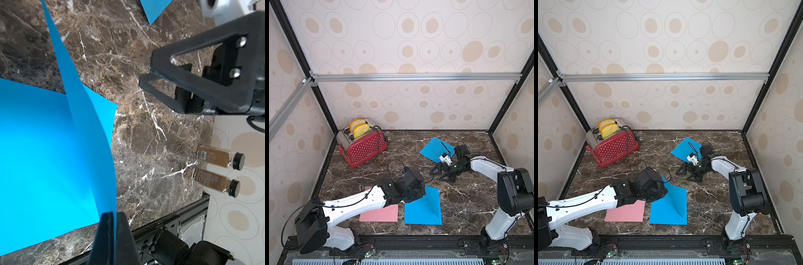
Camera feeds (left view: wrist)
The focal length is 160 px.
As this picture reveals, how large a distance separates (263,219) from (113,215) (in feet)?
2.085

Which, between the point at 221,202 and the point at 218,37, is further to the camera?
the point at 221,202

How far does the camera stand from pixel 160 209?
41.0cm

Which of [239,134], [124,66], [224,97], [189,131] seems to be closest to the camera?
[224,97]

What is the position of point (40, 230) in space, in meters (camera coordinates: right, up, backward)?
(-0.124, -0.124, -0.200)

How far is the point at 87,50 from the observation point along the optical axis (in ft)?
0.706

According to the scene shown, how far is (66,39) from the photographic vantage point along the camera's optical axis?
19.3 centimetres

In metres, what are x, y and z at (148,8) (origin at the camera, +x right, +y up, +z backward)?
(0.027, 0.206, -0.283)

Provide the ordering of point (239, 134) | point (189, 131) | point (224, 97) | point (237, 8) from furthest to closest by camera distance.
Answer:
point (239, 134), point (189, 131), point (237, 8), point (224, 97)

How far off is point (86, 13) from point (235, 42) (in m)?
0.182

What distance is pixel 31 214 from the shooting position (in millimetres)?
189

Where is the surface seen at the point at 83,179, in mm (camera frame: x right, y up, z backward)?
(-76, -67, -238)

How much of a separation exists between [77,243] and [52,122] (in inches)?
7.32

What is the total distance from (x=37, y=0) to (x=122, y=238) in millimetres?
231

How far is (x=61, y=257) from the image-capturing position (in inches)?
8.98

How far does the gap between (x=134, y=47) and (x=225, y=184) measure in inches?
15.86

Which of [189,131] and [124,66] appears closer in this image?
[124,66]

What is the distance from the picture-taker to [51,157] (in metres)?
0.199

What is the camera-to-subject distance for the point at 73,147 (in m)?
0.219

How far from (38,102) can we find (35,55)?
0.051 m

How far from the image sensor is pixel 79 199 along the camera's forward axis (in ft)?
0.779

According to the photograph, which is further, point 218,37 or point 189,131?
point 189,131

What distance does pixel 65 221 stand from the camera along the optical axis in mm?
225
